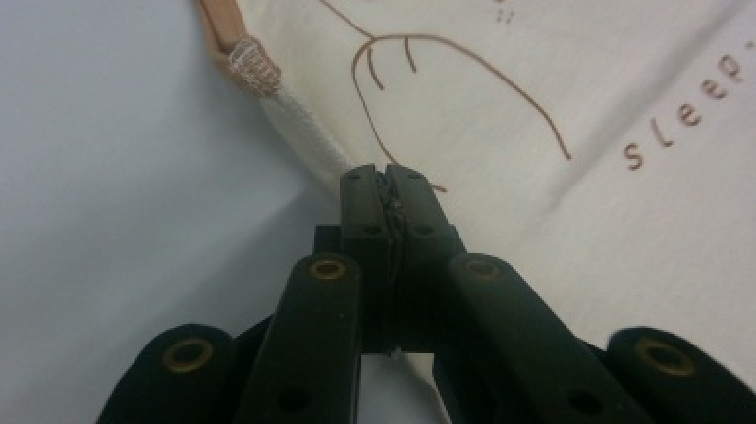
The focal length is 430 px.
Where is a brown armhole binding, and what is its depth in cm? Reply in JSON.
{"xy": [242, 59], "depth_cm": 11.9}
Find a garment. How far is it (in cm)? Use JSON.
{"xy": [540, 75], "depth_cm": 13.8}
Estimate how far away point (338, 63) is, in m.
0.136
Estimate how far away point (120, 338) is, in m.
0.105
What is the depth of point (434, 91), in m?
0.134
